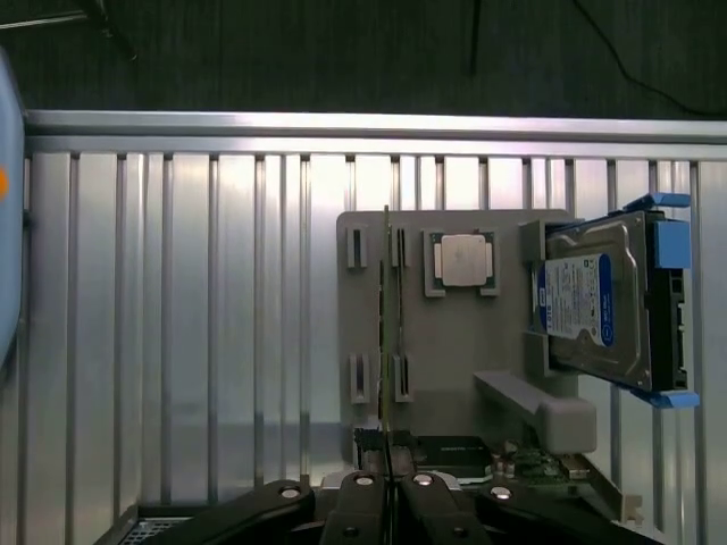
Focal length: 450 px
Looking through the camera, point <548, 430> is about 253 mm away.
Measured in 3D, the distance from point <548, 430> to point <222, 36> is 1350 mm.
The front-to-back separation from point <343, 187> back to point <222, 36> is 852 mm.
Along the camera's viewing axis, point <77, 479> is 377 mm out.
